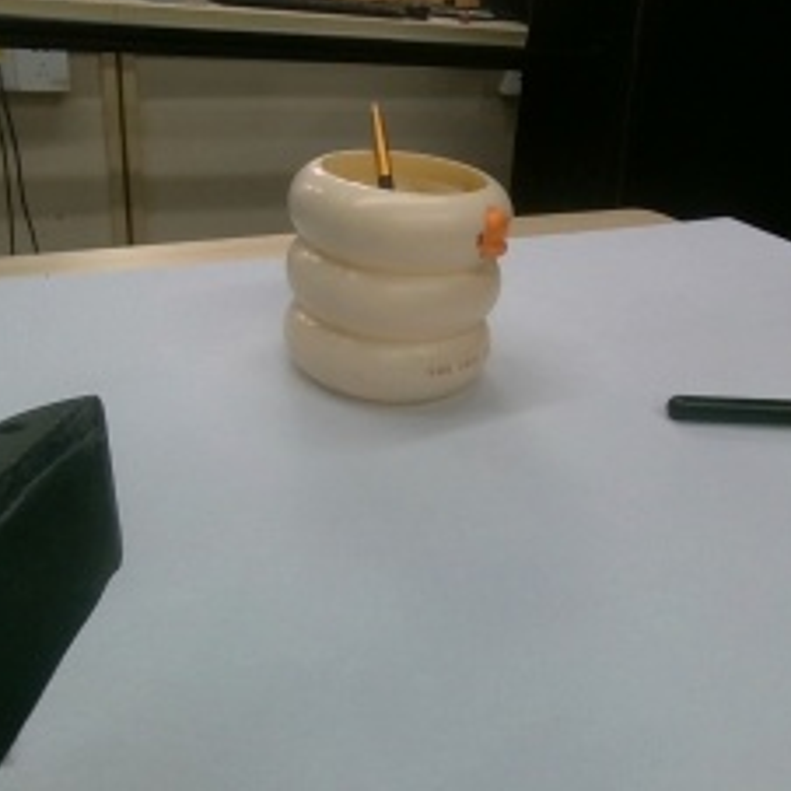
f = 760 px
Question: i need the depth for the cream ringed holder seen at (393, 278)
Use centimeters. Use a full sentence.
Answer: The estimated depth of the cream ringed holder seen at (393, 278) from the camera is 32.4cm.

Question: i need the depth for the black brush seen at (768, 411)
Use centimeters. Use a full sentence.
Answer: The estimated depth of the black brush seen at (768, 411) from the camera is 37.2cm.

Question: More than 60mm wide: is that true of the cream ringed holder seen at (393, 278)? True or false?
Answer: True.

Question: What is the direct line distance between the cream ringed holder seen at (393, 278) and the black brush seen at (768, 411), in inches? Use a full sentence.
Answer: The distance from the cream ringed holder seen at (393, 278) to the black brush seen at (768, 411) is 7.8in.

